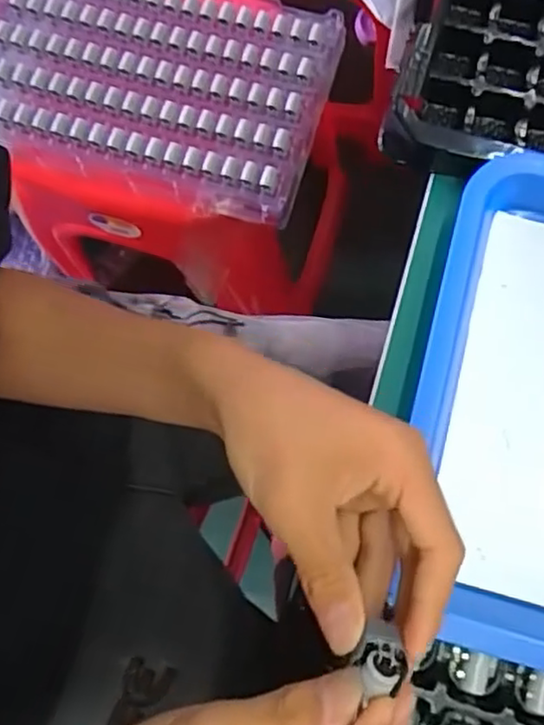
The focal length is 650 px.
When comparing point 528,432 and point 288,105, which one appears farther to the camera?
point 288,105

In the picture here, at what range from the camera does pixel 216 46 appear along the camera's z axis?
25.70 inches

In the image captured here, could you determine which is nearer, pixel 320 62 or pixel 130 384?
pixel 130 384

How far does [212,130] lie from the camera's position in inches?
25.32

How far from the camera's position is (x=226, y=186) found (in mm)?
630

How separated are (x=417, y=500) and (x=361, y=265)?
42.64 inches

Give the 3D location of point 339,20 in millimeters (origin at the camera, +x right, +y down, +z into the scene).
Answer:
(70, -361, 652)

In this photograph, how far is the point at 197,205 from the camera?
0.653 m

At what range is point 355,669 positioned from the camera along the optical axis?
24.8 centimetres

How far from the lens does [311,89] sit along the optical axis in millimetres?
640

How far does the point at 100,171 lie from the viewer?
0.648m

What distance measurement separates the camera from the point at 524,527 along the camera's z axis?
13.97 inches

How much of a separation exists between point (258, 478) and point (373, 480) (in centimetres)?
4.6

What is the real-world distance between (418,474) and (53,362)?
0.682 ft

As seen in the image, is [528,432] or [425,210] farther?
[425,210]

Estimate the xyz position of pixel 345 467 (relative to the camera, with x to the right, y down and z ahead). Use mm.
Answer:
(30, 41, 265)

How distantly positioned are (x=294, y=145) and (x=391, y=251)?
2.249 feet

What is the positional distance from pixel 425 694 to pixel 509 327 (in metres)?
0.194

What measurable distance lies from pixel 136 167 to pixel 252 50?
0.171 metres

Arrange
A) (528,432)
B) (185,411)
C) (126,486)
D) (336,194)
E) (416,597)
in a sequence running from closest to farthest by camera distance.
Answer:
(416,597) < (185,411) < (528,432) < (126,486) < (336,194)

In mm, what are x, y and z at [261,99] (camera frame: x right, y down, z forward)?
(-11, -266, 638)

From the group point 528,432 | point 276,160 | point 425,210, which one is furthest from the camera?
point 276,160

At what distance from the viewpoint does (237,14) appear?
65.7 cm
